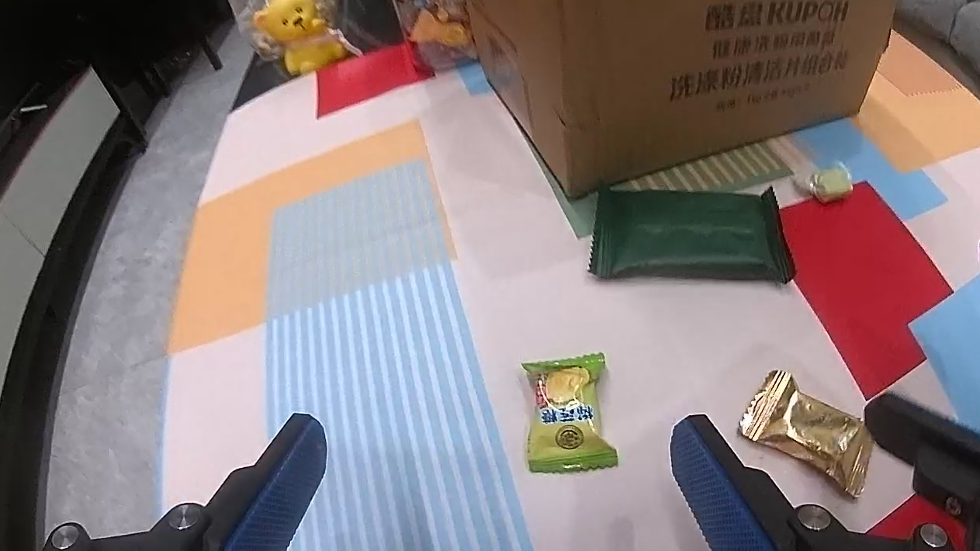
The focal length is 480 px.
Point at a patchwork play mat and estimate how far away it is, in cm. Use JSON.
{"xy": [363, 306], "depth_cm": 21.9}
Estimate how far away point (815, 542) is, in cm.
6.1
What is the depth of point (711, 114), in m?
0.21
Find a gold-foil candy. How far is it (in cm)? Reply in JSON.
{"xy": [808, 433], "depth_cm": 14.1}
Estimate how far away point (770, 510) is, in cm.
7.2
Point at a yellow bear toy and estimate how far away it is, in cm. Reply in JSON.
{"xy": [296, 29], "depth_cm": 34.1}
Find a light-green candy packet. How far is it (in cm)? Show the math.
Pixel: (566, 414)
Edge pixels: (558, 360), (574, 472)
Size in pixels = sqrt((574 - 558)**2 + (472 - 360)**2) = 113 px
Real size ~ 4.1 cm
Depth = focal length * real size / size in pixels = 480 * 4.1 / 113 = 17.4 cm
